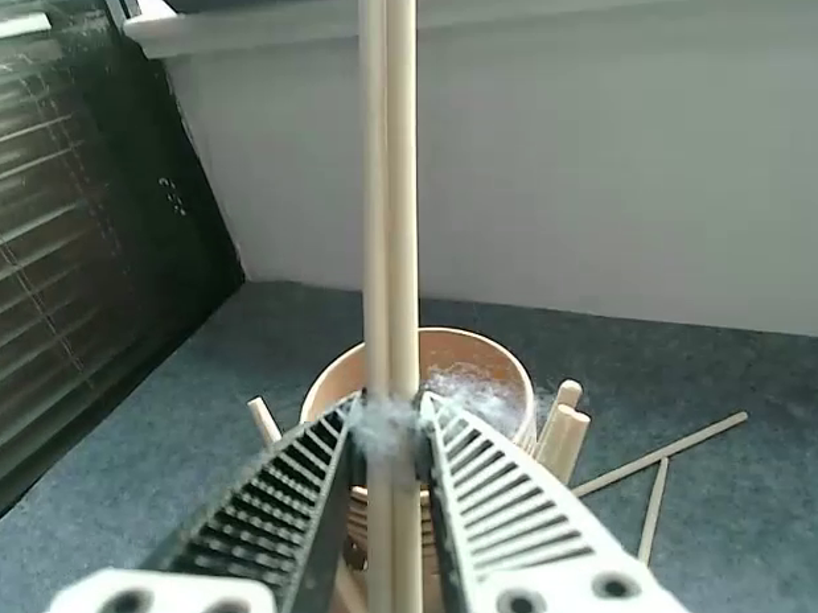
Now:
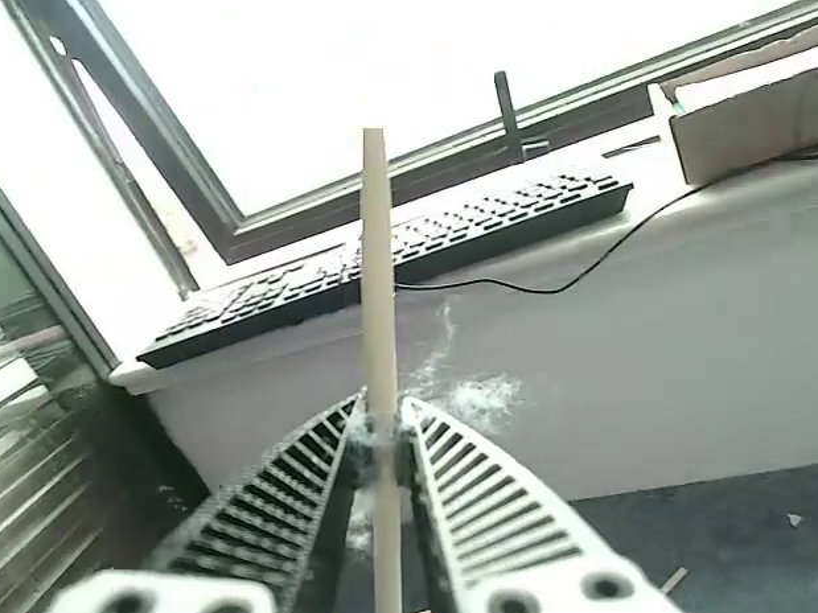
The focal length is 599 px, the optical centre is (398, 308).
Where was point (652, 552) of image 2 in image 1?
[710, 388]
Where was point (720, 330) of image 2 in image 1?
out of view
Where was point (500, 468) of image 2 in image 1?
on the gripper
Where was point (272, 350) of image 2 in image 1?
[326, 28]
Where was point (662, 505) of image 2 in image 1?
[735, 346]
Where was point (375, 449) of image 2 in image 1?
moved
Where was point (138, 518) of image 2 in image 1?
[134, 207]
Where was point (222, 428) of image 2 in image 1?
[246, 131]
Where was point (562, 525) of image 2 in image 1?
on the gripper
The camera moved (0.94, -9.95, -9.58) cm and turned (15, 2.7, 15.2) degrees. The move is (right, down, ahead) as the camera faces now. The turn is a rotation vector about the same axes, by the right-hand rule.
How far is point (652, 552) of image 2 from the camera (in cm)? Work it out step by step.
In image 1: (710, 388)
Lens distortion: small
Corrected for the turn = (710, 388) rotated by (-15, -2.7, -15.2) degrees = (722, 465)
Shift in y = 465 - 552 = -87 px
Pixels from centre = 465 - 308 = 157 px
Depth = (focal length × move down - pixels from centre × move ahead) / shift = (599 × (-9.95) - 157 × (-9.58)) / (-87) = (-5960.05 - (-1504.06)) / (-87) = -4455.99 / (-87) = 51.2 cm
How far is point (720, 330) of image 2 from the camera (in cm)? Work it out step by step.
In image 1: out of view, so can't triangulate
Estimated depth ≈ 50.7 cm
